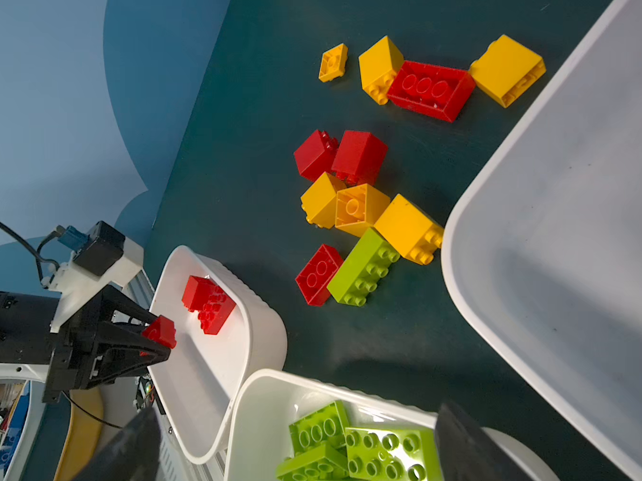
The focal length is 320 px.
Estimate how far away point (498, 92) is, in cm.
23.1
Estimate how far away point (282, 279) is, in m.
0.375
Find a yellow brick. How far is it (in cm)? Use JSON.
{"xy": [381, 60], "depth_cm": 29.8}
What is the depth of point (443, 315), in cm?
24.0
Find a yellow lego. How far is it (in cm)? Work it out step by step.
Position in the image: (509, 67)
Endpoints: (487, 49), (526, 88)
Size in pixels = √((526 − 487)² + (88 − 49)²) = 55 px
Physical size ≈ 4.0 cm
Distance = focal length × physical size ÷ size in pixels = 320 × 4.0 ÷ 55 = 23.3 cm
